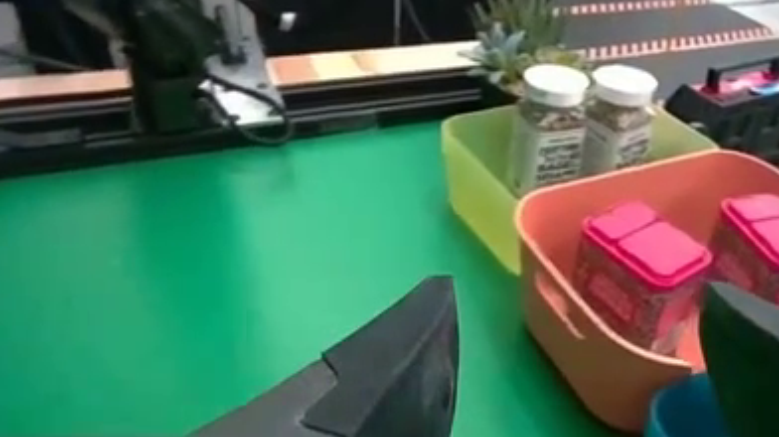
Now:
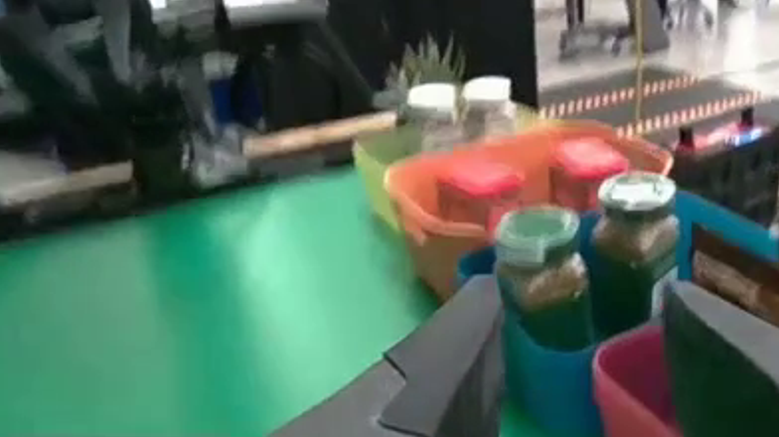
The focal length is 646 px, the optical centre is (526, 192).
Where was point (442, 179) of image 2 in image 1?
[597, 239]
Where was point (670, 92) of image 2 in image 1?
[679, 11]
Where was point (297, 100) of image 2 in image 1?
out of view
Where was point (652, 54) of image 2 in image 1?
out of view
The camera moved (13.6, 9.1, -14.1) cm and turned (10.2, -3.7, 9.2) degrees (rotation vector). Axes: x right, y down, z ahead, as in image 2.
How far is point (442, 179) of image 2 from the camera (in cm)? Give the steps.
Same point in image 1: (597, 239)
Lens distortion: small
With the camera's turn undone = (597, 239) rotated by (-10.2, 3.7, -9.2) degrees = (658, 342)
Parallax in x = 658 − 442 = 216 px
Pixels from centre = 658 − 526 = 132 px
Depth = (focal length × move right − pixels from centre × move ahead) ÷ parallax = (646 × 13.6 − 132 × (-14.1)) ÷ 216 = (8785.6 − (-1861.2)) ÷ 216 = 10646.8 ÷ 216 = 49.3 cm
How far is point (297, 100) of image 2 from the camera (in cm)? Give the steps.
Same point in image 1: out of view, so can't triangulate
Depth ≈ 164.9 cm
